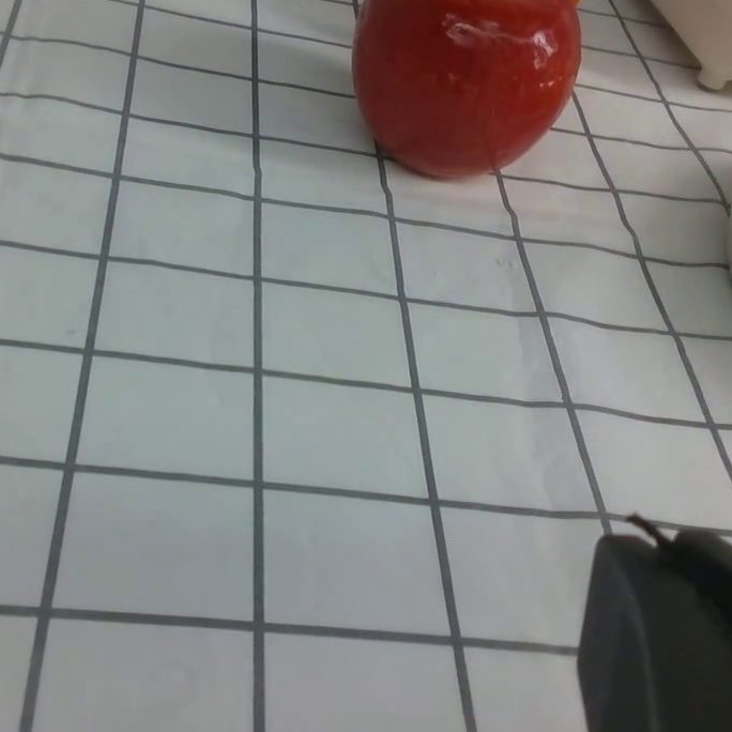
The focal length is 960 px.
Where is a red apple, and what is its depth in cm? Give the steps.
Position in the image: (463, 64)
Endpoints: (352, 70), (578, 70)
Size in the image = 578 - 352 = 226 px
Actual size ~ 7.2 cm
Distance = focal length * actual size / size in the image = 960 * 7.2 / 226 = 30.6 cm
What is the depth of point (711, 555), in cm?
10.7
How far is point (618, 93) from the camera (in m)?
0.422
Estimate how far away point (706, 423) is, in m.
0.288
